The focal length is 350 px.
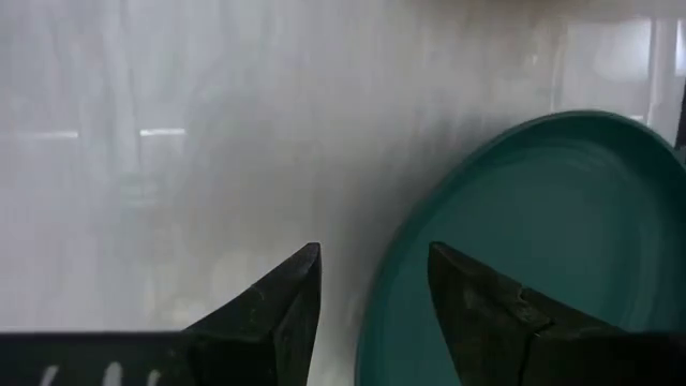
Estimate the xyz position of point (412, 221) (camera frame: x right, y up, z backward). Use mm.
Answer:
(32, -12, -165)

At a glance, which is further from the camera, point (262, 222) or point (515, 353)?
point (262, 222)

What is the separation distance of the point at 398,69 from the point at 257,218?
89 mm

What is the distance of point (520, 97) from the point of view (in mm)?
178

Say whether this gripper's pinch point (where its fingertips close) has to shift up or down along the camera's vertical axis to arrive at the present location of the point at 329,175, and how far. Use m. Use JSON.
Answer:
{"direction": "up", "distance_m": 0.028}

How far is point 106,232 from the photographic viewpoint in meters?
0.13

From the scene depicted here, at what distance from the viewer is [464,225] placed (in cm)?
17.5

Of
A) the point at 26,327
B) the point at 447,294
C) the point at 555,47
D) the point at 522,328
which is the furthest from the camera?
the point at 555,47

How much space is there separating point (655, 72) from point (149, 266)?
0.28 m

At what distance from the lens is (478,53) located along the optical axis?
16.5 cm

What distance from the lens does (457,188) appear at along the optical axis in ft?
0.55

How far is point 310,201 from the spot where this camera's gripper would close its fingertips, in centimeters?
5.2

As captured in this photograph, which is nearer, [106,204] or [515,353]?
[515,353]

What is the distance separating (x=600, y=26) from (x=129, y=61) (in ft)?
0.75

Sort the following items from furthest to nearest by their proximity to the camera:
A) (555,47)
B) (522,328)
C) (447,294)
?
(555,47) → (447,294) → (522,328)

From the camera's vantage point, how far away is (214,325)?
2.25 inches

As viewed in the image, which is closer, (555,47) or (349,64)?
(349,64)

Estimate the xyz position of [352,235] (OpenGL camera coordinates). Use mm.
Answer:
(3, -18, -161)

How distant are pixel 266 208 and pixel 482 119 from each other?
11.4 centimetres

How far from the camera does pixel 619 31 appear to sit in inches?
7.49

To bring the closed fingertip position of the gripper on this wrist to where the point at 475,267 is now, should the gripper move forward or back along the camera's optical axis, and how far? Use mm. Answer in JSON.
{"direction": "back", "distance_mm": 29}

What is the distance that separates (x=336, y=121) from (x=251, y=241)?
63 mm

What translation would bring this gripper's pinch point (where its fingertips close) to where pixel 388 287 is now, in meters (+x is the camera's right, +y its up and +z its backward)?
(0.010, -0.025, -0.056)

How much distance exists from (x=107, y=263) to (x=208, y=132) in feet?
0.21

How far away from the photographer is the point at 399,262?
0.17 meters

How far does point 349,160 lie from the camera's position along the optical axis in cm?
15.4

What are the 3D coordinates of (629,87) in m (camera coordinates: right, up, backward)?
(0.164, 0.063, -0.198)
